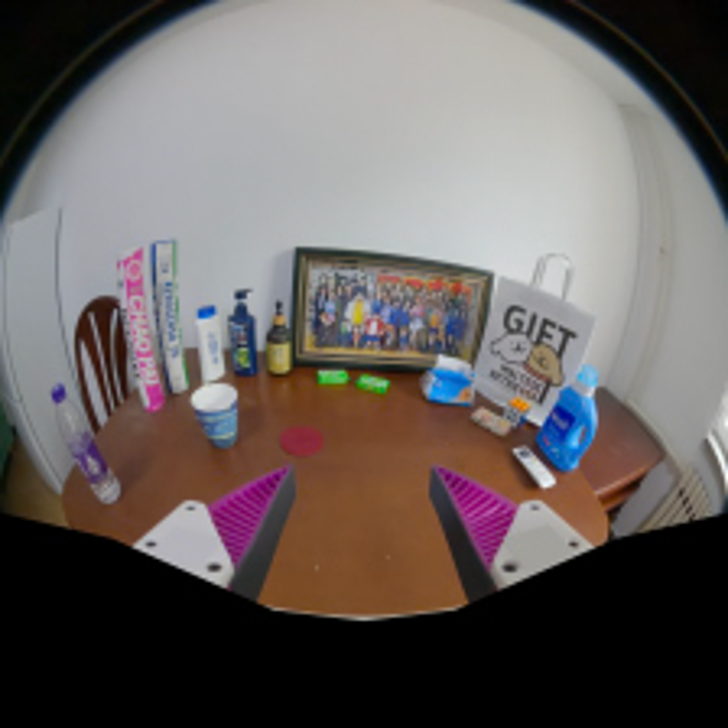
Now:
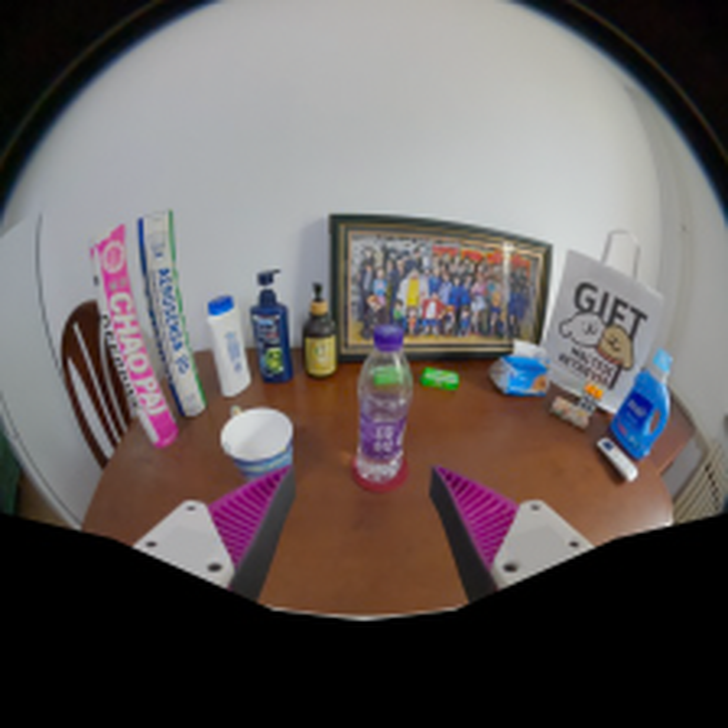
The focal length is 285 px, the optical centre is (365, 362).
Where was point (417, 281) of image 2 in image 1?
[362, 303]
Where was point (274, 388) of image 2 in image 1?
[242, 380]
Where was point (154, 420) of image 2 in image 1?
[148, 389]
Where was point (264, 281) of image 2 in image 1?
[240, 296]
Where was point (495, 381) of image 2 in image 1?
[422, 390]
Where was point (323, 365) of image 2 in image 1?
[279, 365]
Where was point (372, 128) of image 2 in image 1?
[335, 173]
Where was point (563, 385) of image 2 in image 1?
[492, 398]
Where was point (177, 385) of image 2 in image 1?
[168, 367]
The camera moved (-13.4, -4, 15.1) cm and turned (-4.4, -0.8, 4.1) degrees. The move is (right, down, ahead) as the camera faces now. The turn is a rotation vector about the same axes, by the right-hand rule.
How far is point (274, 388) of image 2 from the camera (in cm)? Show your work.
Match in image 1: (242, 380)
Lens distortion: too large to triangulate
Depth ≈ 58.5 cm
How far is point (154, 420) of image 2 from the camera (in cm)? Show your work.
Match in image 1: (148, 389)
Lens distortion: too large to triangulate
Depth ≈ 37.7 cm
